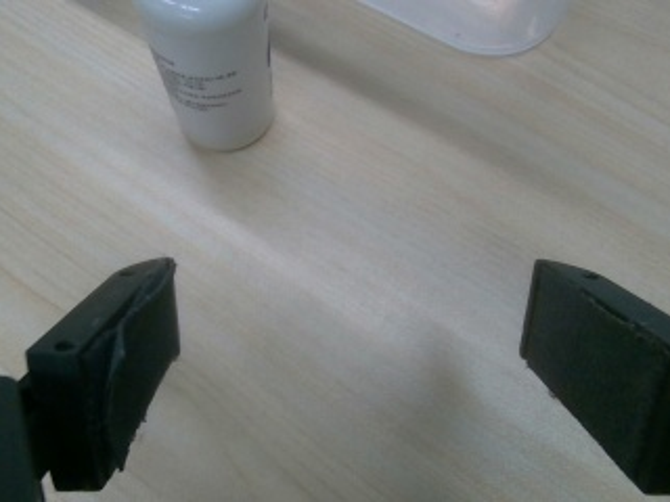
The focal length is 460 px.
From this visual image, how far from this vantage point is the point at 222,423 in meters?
0.113

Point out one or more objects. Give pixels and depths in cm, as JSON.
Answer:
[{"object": "small white plastic bottle", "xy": [210, 67], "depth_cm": 10.7}]

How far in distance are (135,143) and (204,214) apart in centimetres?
3.4

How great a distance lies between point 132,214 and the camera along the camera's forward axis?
0.130 m

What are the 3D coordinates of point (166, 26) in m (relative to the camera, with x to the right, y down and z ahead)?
(-0.037, -0.049, 0.097)

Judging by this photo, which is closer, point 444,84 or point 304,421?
point 304,421

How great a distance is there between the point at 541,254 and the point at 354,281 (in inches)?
2.18

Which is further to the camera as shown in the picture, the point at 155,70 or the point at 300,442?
the point at 155,70

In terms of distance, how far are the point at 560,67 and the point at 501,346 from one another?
3.96 inches

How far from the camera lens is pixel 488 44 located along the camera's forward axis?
16.1 cm

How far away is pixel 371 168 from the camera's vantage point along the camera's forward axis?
5.54 inches

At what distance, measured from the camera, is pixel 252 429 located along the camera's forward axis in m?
0.113

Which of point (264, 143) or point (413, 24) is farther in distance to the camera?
point (413, 24)

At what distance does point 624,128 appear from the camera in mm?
153

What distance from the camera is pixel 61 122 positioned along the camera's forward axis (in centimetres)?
13.8

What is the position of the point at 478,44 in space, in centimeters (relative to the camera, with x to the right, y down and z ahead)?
(4.9, -7.1, 16.0)

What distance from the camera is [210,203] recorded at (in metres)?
0.133

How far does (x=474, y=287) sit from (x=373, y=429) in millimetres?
48
